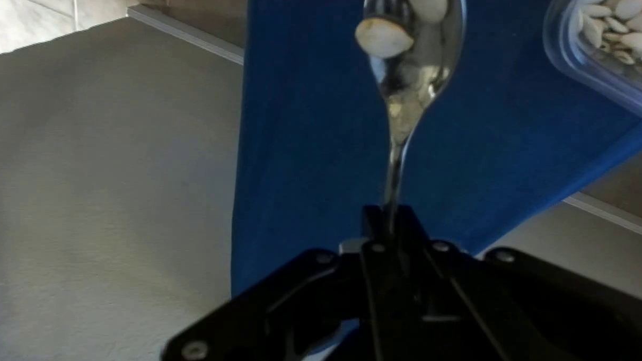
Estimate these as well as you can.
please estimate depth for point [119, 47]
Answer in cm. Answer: 102 cm.
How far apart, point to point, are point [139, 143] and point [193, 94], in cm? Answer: 25 cm.
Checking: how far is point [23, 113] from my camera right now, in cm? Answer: 71 cm.
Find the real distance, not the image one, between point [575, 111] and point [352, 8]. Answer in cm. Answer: 17 cm.
